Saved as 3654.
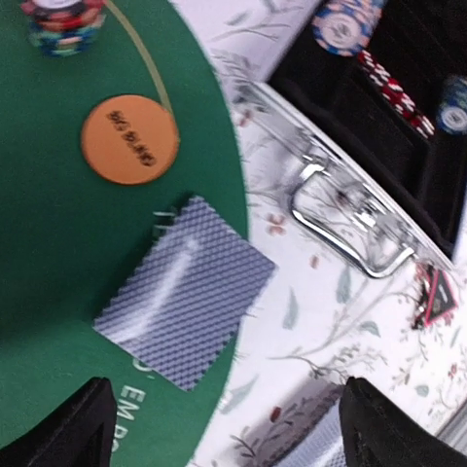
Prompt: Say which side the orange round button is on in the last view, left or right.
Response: left

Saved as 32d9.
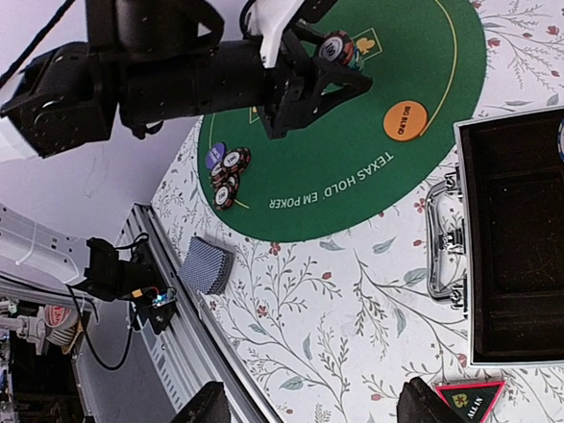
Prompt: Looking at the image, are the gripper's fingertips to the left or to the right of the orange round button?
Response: left

